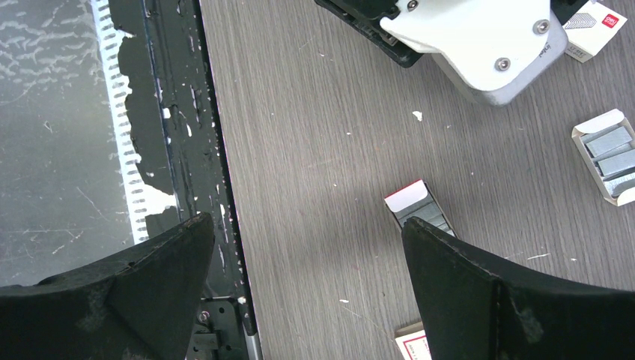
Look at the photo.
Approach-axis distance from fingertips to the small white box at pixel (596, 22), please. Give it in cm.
Roughly 15.5 centimetres.

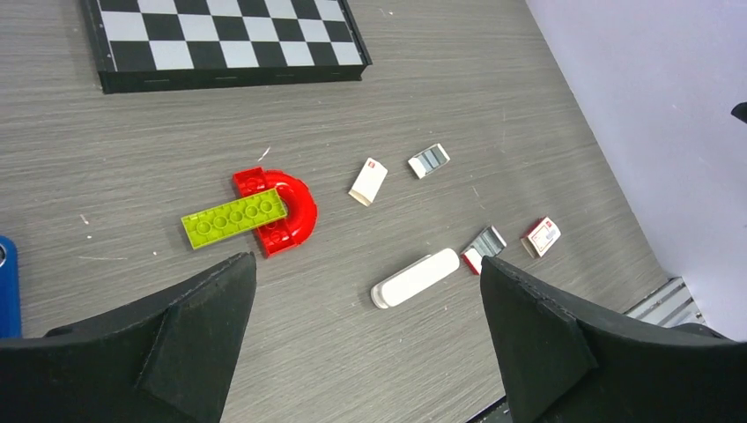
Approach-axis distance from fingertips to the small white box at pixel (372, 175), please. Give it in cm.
Roughly 26.5 centimetres.

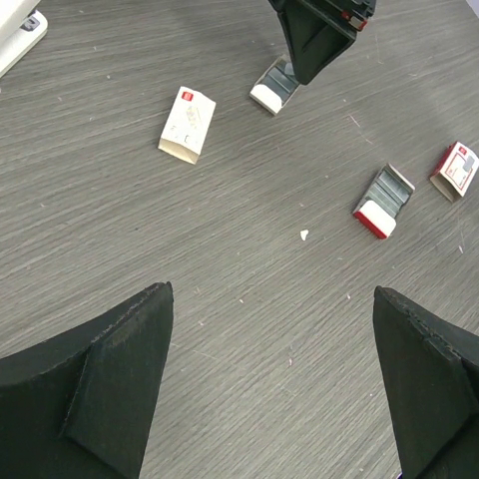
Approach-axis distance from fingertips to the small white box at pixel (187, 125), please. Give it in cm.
Roughly 19.5 centimetres.

